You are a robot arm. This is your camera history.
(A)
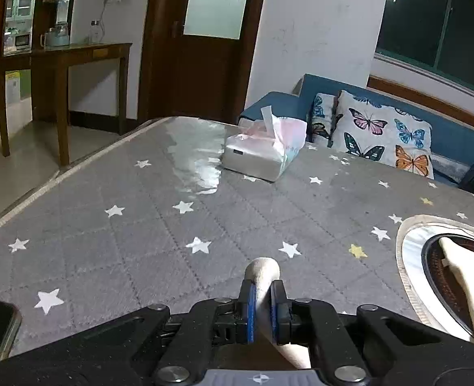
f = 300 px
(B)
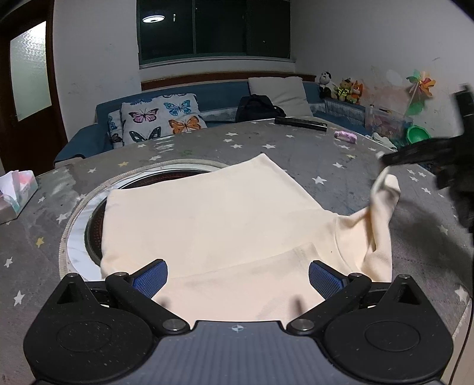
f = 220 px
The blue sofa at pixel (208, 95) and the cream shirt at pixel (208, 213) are 66.7 in apart.
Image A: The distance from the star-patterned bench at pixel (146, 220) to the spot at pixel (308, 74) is 68.0 in.
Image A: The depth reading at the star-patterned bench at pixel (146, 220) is 11.9 in.
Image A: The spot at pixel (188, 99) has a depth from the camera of 90.2 in.
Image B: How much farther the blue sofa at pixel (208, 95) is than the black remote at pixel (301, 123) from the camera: 41.8 in.
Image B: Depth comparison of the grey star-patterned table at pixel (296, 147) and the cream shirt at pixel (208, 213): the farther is the grey star-patterned table.
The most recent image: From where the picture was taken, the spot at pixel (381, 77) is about 58.9 in away.
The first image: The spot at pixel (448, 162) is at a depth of 61.3 in.
